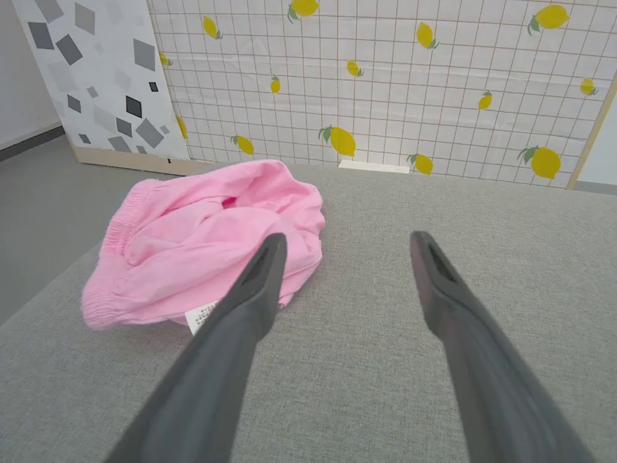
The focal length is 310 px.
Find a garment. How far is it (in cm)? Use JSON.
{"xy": [191, 226], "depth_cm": 24.4}
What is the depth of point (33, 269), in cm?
83.4
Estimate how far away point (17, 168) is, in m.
1.34
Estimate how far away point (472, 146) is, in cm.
88.6
